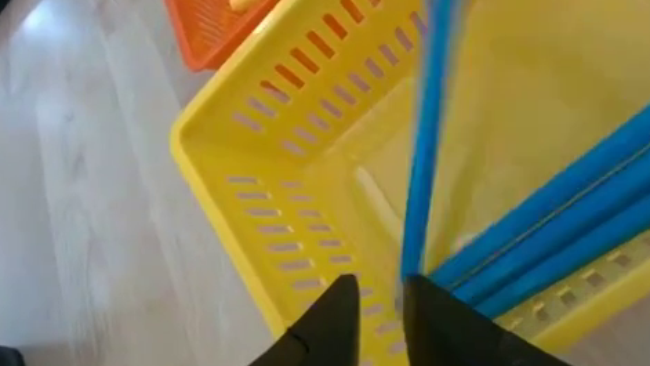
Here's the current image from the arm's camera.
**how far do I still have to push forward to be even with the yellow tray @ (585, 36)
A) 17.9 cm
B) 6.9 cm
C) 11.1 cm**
B

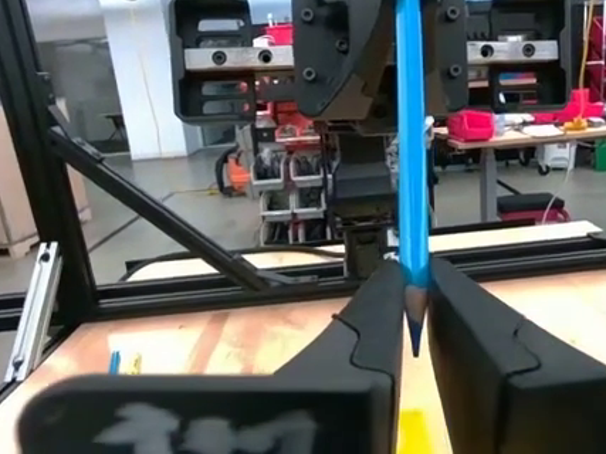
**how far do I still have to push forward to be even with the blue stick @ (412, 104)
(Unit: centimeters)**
1.4 cm.

